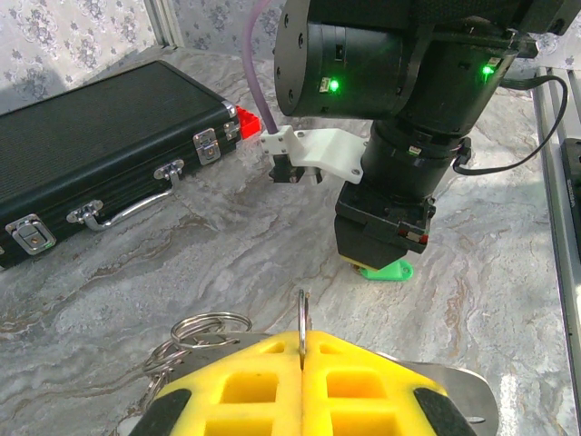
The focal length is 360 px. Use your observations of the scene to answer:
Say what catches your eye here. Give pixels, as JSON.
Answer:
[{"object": "keyring", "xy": [300, 313]}]

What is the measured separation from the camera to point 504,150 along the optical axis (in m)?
0.440

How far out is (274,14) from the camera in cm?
68.1

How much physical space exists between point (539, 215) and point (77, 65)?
0.731 metres

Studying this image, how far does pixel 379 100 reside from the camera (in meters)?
0.179

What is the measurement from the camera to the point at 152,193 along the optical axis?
40.1 cm

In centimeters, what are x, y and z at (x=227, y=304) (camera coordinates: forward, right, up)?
(31.6, -6.0, -7.6)

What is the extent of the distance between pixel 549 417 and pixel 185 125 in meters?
0.408

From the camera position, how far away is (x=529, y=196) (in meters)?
0.384

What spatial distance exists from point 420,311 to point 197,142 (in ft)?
0.948

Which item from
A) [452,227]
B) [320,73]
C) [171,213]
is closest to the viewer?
[320,73]

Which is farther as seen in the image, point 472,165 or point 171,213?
point 472,165

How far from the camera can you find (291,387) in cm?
6.5

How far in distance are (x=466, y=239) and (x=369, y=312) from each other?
130 mm

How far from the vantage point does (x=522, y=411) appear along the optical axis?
0.247m

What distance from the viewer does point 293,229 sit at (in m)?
0.370

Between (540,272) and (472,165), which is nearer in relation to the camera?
(540,272)

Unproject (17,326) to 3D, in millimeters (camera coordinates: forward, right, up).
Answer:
(311, -245, -95)
